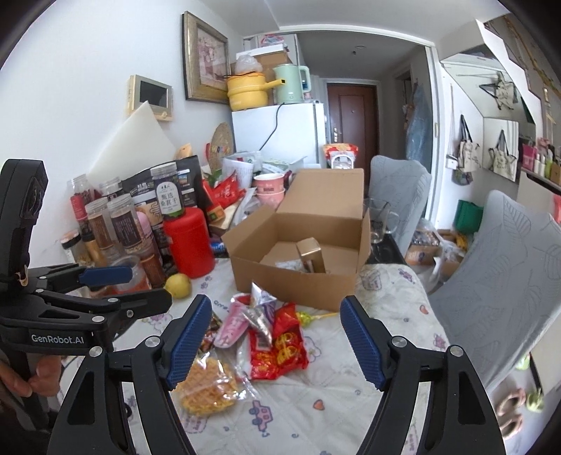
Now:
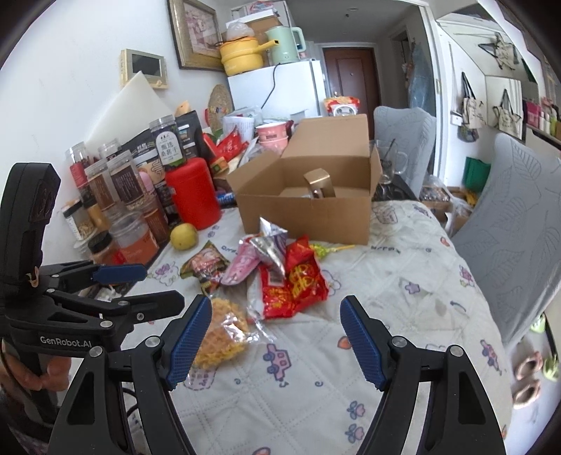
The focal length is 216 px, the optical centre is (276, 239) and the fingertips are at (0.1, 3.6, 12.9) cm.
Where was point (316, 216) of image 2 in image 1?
[304, 286]
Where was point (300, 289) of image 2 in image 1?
[284, 357]
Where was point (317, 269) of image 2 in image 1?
[300, 338]
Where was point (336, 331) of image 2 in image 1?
[313, 395]
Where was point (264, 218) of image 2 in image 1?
[256, 284]
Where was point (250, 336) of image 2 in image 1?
[238, 394]
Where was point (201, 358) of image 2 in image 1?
[195, 408]
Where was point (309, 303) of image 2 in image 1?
[291, 369]
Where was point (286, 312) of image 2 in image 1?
[271, 375]
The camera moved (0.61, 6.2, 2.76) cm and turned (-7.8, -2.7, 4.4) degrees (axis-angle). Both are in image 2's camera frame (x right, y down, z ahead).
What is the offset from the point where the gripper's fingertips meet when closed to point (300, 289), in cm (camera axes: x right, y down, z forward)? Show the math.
Same point in image 1: (284, 357)
Lens distortion: too large to triangulate
Depth: about 25.1 cm
Right of the camera: about 2.9 cm
Down from the camera: about 6.0 cm
Offset = (right, down, depth) - fingertips = (2.9, 6.0, 25.1) - (0.1, 3.6, 12.9) = (2.8, 2.4, 12.2) cm
Would the fingertips close on that exact spot? no
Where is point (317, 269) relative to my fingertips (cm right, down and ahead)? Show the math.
Same point in image 1: (300, 338)
Lens distortion: too large to triangulate
Depth: about 27.0 cm
Right of the camera: about 5.2 cm
Down from the camera: about 3.9 cm
Offset = (right, down, depth) - fingertips = (5.2, 3.9, 27.0) - (0.1, 3.6, 12.9) = (5.1, 0.3, 14.1) cm
Would the fingertips close on that exact spot? no
